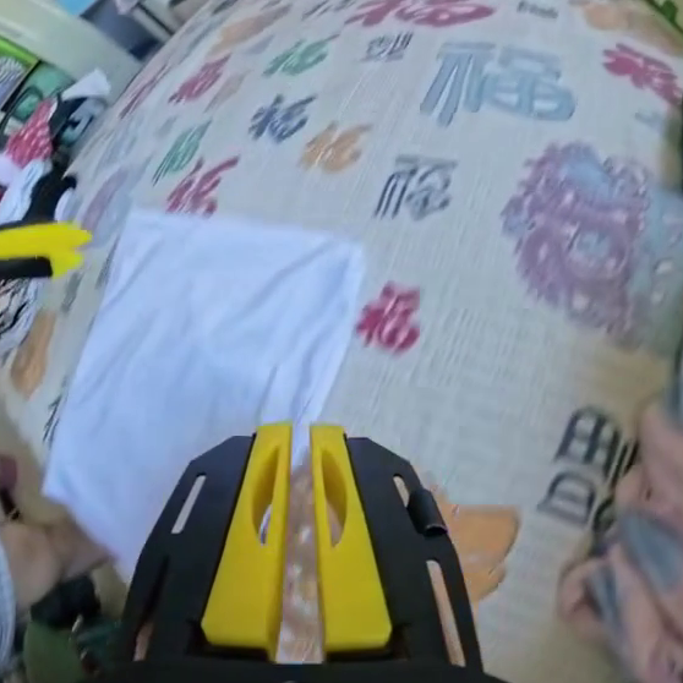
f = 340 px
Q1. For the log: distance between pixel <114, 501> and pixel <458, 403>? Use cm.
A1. I'd say 32.0 cm.

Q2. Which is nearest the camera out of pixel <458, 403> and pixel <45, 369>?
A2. The closer one is pixel <458, 403>.

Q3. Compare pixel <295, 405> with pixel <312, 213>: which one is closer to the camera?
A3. The closer one is pixel <295, 405>.

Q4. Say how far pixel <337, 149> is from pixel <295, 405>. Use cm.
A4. Around 22.2 cm.

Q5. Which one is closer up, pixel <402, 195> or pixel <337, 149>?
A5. Pixel <402, 195> is in front.

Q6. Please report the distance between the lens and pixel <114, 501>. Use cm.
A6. About 26.3 cm from the camera.

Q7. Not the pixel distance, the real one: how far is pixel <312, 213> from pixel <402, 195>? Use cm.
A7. That's roughly 7.0 cm.

